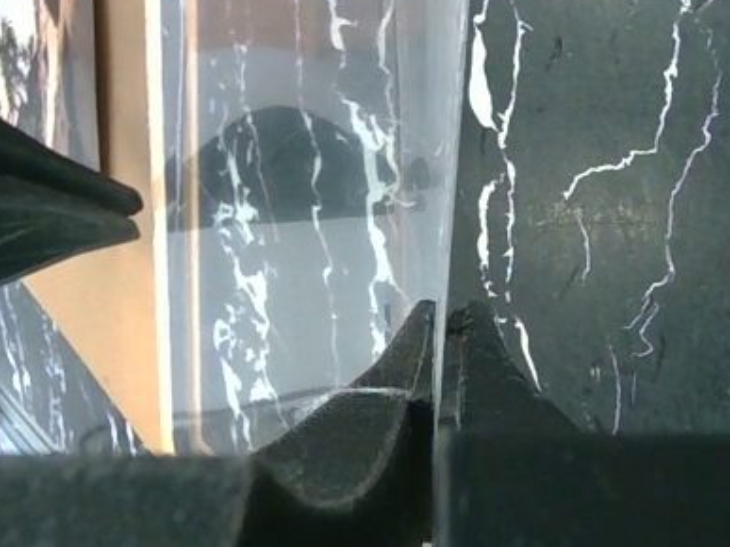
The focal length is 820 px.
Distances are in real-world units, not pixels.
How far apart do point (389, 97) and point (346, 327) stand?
0.096 meters

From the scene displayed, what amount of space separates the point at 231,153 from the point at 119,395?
24.8cm

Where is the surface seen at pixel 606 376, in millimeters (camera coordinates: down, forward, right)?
(28, 215, 65)

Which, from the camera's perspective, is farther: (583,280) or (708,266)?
(583,280)

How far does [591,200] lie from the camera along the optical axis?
20.4 cm

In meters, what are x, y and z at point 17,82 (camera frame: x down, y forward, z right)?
(-0.128, 0.573, -0.226)

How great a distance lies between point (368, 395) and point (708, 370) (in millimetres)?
121

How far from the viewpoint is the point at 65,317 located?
0.610 m

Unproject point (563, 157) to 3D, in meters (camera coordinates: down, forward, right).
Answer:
(-0.030, 0.208, 0.052)

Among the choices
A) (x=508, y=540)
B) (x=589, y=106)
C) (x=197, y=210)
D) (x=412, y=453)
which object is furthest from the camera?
(x=197, y=210)

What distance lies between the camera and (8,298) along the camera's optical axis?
0.764 meters

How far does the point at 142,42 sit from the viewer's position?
394 mm

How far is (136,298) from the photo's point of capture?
48.3 cm

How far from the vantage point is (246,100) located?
0.338 meters

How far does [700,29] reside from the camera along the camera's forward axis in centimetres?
16.7

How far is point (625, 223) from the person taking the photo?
197 mm

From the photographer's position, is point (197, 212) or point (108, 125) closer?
point (197, 212)

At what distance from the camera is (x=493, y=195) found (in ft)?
0.766

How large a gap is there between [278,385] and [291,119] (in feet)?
0.412

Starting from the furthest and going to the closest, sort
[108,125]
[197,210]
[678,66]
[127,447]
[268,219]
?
[127,447], [108,125], [197,210], [268,219], [678,66]

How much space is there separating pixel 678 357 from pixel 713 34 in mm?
78

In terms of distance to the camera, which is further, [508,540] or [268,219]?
[268,219]

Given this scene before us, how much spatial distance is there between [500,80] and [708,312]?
0.084 meters
